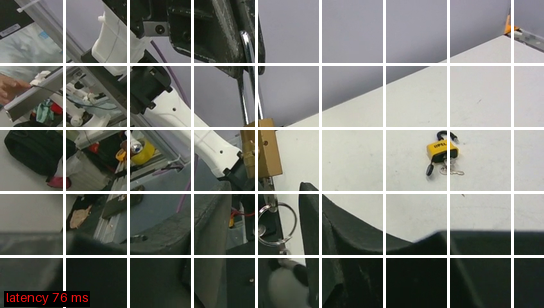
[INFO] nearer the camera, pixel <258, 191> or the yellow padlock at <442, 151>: The yellow padlock at <442, 151>.
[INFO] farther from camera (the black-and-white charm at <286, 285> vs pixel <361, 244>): The black-and-white charm at <286, 285>.
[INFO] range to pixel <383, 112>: 28.3 inches.
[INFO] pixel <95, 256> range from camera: 1.4 inches.
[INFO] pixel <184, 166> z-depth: 35.3 inches.
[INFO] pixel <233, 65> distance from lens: 5.3 inches.
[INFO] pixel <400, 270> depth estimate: 1.6 inches.
